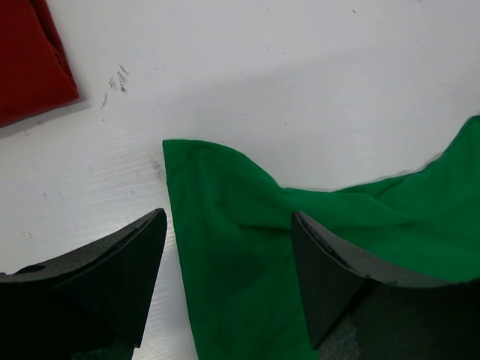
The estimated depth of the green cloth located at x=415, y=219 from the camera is 25 cm.
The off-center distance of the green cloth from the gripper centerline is 16 cm right.
